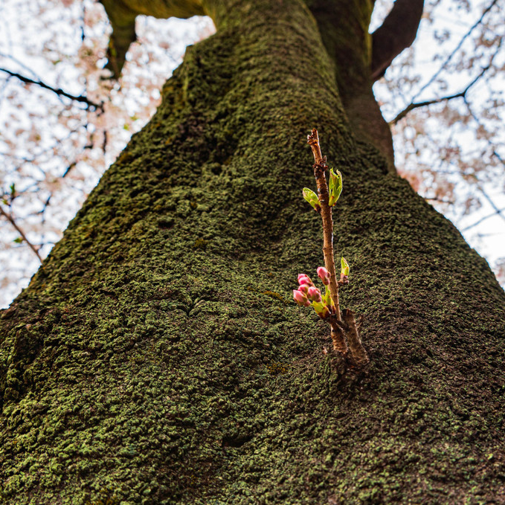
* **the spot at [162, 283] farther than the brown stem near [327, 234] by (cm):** 9.2
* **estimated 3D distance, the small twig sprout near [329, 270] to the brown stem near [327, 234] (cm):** 1.9
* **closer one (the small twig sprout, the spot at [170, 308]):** small twig sprout
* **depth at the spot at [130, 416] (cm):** 25.9
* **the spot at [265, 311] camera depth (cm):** 33.2
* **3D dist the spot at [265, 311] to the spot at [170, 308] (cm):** 6.5
